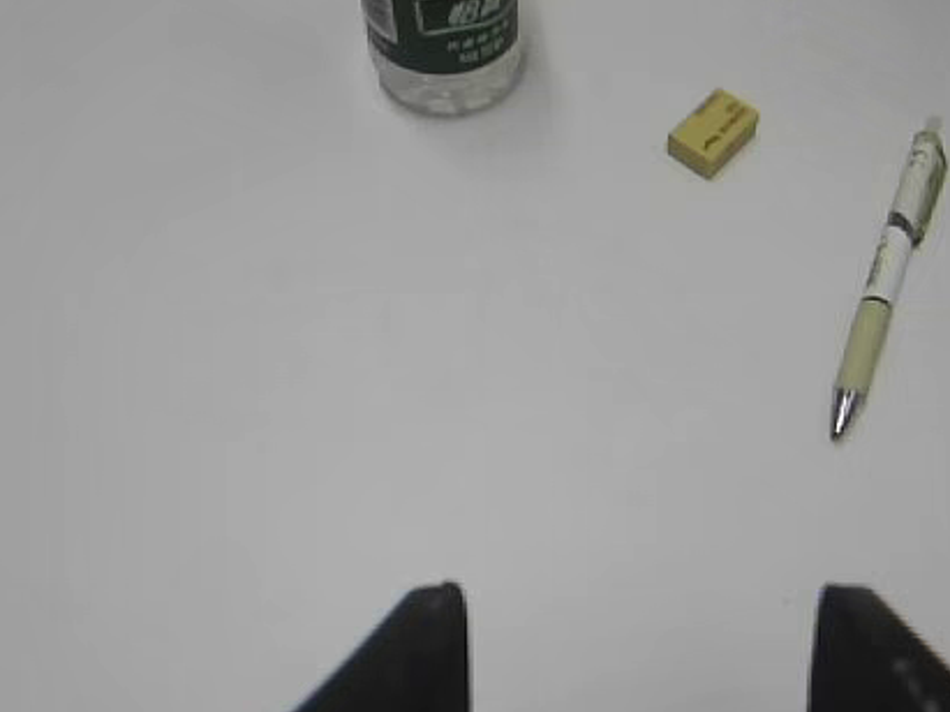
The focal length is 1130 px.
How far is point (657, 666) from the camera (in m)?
0.34
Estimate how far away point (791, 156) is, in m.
0.44
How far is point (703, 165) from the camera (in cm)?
42.9
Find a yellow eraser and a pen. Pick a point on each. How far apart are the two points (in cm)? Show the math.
Yellow eraser: pixel (717, 128), depth: about 43.2 cm
Pen: pixel (907, 220), depth: about 41.5 cm
Difference across the image: about 7.7 cm
Depth difference = 43.2 - 41.5 = 1.7 cm
Total distance = sqrt(difference across the image^2 + depth difference^2) = sqrt(7.7^2 + 1.7^2) = 7.9 cm
